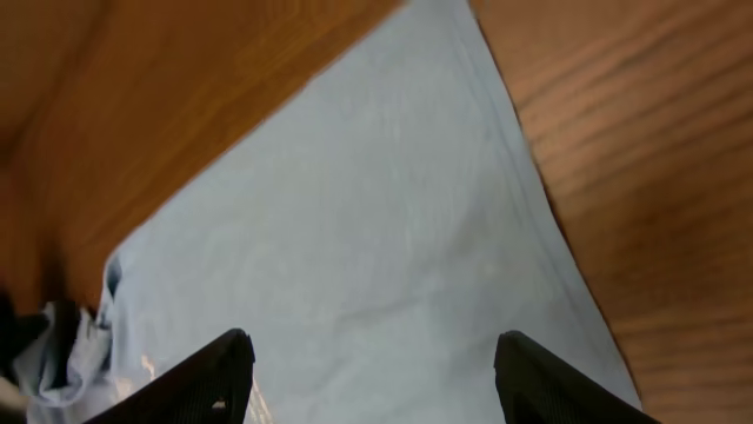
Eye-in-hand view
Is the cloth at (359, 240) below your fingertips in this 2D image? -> no
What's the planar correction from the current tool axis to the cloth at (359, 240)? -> 0.009 m left, then 0.046 m down
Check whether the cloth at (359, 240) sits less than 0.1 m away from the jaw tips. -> no
